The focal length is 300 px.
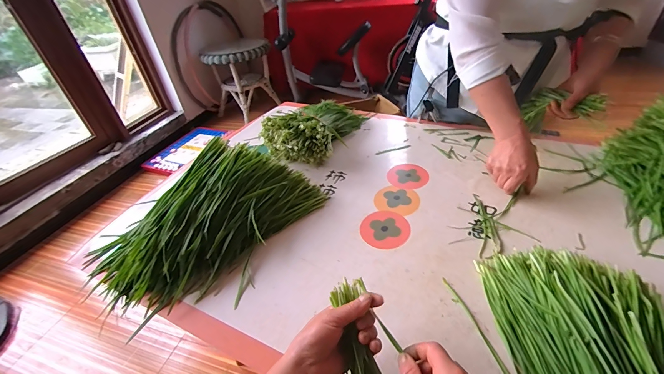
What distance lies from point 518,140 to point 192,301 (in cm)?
65.8

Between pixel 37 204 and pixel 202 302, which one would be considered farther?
pixel 37 204

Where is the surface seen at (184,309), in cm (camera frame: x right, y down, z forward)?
(-23.8, 19.7, 48.2)

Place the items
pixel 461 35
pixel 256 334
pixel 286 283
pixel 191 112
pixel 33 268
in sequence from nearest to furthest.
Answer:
pixel 256 334, pixel 286 283, pixel 461 35, pixel 33 268, pixel 191 112

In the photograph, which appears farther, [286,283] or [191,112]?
[191,112]

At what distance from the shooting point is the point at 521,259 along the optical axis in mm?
463

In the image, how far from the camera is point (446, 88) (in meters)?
0.796

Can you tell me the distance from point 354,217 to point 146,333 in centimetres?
107.9

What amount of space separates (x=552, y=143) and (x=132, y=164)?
222.6 centimetres

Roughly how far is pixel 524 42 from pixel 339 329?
0.720 metres

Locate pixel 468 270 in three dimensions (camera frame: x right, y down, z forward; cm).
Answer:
(22.3, 13.7, 49.0)

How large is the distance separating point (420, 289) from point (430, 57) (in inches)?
24.11

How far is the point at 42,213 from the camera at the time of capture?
1570 millimetres

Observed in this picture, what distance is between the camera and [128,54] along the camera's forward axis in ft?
7.338

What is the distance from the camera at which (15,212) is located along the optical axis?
1.486 meters

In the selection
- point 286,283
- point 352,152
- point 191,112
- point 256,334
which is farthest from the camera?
point 191,112

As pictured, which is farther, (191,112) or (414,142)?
(191,112)

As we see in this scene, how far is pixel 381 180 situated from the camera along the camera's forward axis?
0.696m

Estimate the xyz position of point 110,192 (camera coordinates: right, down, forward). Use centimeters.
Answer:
(-137.8, 3.5, 186.4)

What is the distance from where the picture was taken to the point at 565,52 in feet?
2.388

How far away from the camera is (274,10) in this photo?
95.66 inches

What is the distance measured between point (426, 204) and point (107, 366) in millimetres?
1314

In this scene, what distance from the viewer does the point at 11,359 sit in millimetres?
1149
